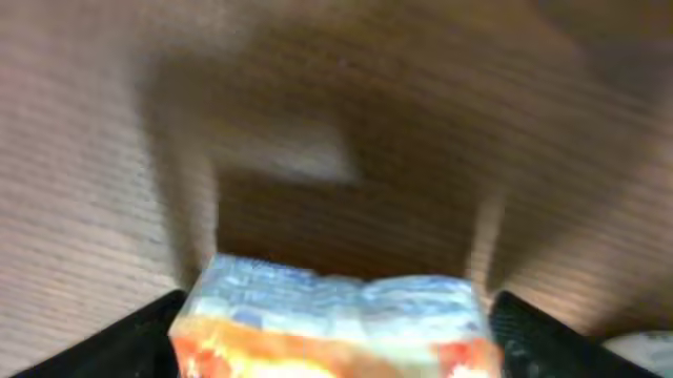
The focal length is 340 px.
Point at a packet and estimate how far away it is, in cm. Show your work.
Location: (331, 326)
Opposite edges: (178, 315), (485, 315)
Apparent size = 485 - 178 = 307 px
Real size ≈ 7.1 cm
Distance from the camera = focal length · real size / apparent size = 340 · 7.1 / 307 = 7.9 cm
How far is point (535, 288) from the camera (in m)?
0.102
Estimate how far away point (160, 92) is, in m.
0.078
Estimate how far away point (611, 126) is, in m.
0.083
